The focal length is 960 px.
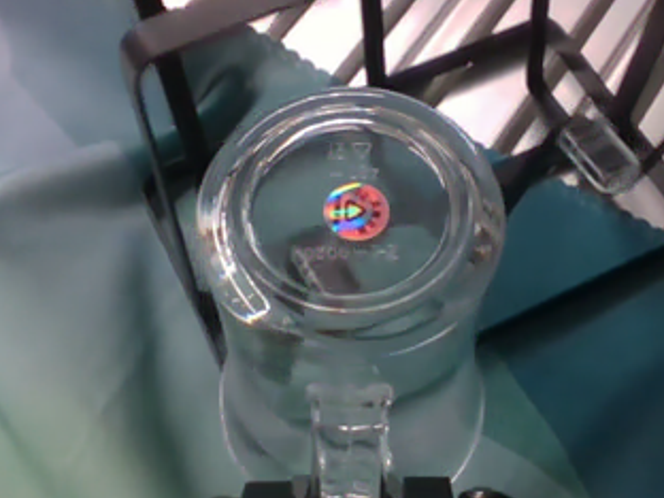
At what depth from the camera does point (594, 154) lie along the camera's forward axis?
246mm

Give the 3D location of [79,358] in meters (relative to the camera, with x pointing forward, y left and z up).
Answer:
(0.350, 0.091, -0.039)

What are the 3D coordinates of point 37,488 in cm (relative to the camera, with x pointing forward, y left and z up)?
(34.8, 10.4, -8.5)

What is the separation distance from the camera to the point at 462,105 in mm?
426

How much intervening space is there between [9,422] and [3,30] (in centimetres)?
18.7

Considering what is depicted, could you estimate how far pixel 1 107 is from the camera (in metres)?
0.421

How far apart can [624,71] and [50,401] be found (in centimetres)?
25.9

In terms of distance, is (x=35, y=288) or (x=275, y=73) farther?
(x=275, y=73)

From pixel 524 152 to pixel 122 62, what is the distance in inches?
8.51

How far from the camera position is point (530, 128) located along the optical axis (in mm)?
420

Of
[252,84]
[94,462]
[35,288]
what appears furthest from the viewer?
[252,84]

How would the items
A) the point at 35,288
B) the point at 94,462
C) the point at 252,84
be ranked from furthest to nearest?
the point at 252,84 > the point at 35,288 > the point at 94,462

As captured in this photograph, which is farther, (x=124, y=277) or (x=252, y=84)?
(x=252, y=84)

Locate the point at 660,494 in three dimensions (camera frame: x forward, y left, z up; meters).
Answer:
(0.340, -0.116, -0.087)

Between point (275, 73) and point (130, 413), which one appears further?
point (275, 73)

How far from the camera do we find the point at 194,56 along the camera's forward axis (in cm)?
41.4

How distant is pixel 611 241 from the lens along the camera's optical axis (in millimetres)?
390

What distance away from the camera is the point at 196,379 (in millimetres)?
362

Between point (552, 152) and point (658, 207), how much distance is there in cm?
5.0

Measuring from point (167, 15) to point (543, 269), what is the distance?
0.204 metres

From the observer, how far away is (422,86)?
43.0 cm

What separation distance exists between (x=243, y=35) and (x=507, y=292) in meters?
0.160

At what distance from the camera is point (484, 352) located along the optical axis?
36.9 cm
